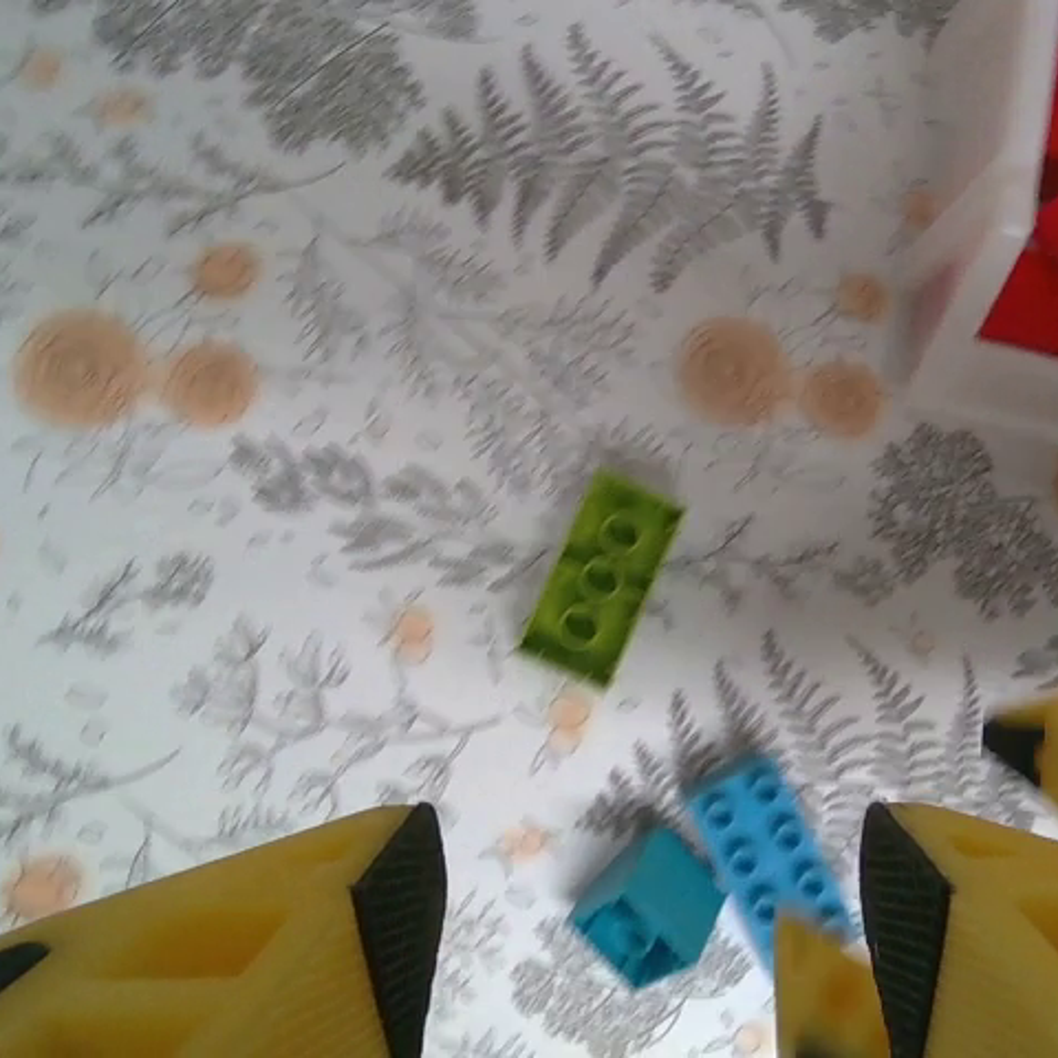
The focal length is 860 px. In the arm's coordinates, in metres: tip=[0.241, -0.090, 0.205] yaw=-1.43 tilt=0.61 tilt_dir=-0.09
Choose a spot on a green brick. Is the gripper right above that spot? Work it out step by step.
Green brick: at (602, 574)
Where the gripper would land: (557, 720)
Offset right in the image ≈ 0.014 m
Offset up in the image ≈ 0.046 m
Image right, in the arm's axes = (cos(yaw), sin(yaw)) = (cos(-1.43), sin(-1.43)) = (0.140, -0.990)
Image up, in the arm's axes = (-sin(yaw), cos(yaw)) = (0.990, 0.140)
Move = offset right × image right + offset up × image up = 0.014 × (0.140, -0.990) + 0.046 × (0.990, 0.140) = (0.048, -0.007) m
Target = tip + move = (0.241, -0.090) + (0.048, -0.007) = (0.289, -0.097) m
Distance to move = √(0.048² + (-0.007)²) = 0.049 m
Lined up (within 0.02 m)? 0.049 ≥ 0.02, so no
